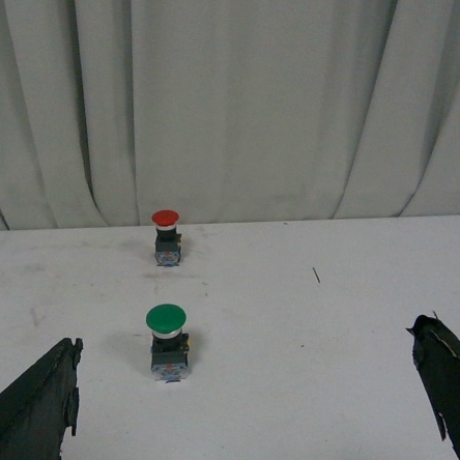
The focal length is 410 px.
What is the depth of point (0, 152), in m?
0.622
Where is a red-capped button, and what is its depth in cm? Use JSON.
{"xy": [167, 217], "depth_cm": 58.0}
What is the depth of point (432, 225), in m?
0.688
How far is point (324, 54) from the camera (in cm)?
54.6
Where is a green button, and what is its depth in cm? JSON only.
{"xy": [165, 319], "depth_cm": 39.4}
